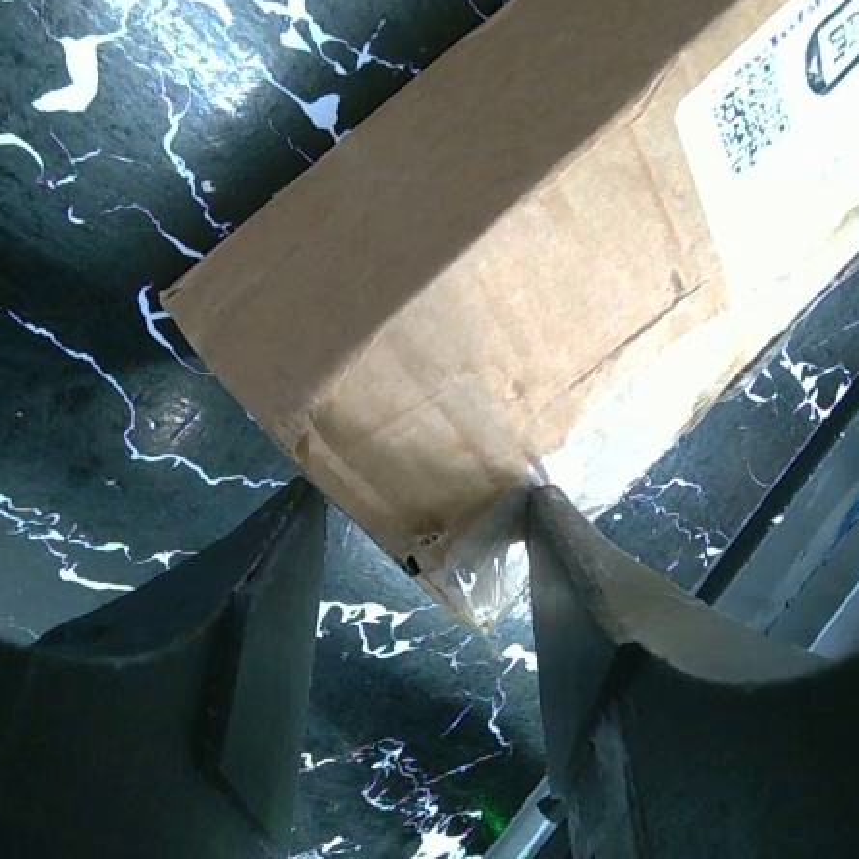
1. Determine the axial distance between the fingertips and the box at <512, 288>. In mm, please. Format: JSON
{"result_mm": 10}
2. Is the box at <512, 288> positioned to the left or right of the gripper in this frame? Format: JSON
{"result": "right"}
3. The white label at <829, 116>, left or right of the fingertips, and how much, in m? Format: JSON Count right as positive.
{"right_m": 0.08}
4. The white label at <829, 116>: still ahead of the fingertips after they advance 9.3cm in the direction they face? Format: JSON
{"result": false}
